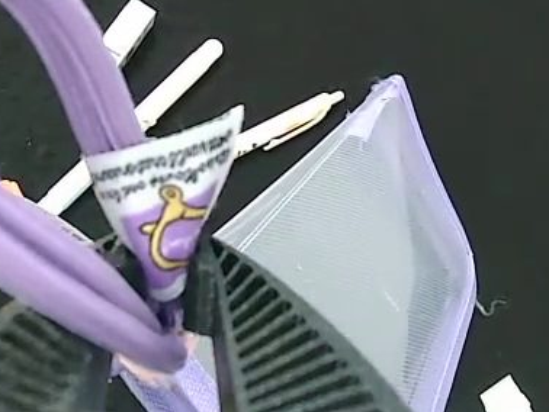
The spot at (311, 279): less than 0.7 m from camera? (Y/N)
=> Y.
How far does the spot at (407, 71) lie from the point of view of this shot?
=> 0.403 m.
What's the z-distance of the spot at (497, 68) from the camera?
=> 0.422 m.
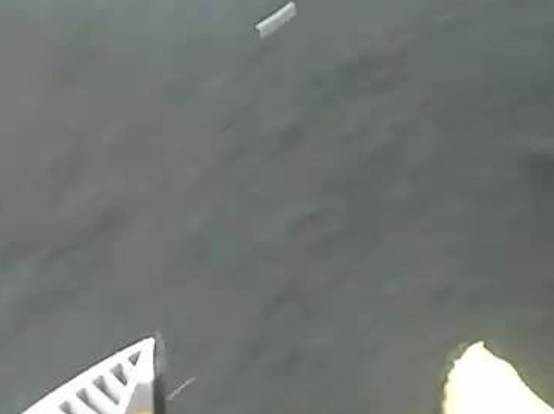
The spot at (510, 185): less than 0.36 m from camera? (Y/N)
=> Y.
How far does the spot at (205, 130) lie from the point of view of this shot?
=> 0.224 m.
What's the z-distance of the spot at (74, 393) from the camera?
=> 0.104 m.
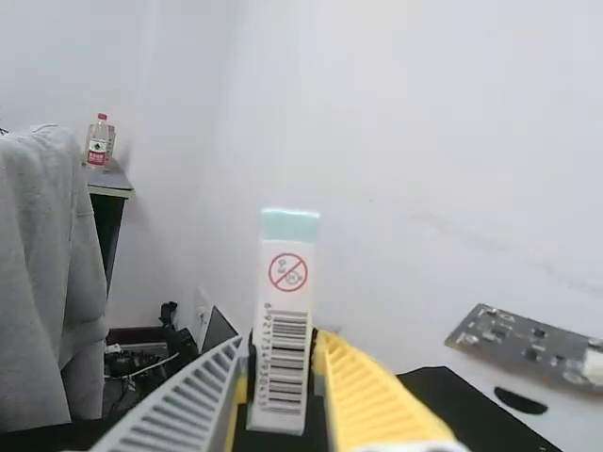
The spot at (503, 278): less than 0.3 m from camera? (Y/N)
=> N.
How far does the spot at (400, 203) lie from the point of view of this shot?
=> 0.794 m.
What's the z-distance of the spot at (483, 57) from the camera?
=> 0.685 m.
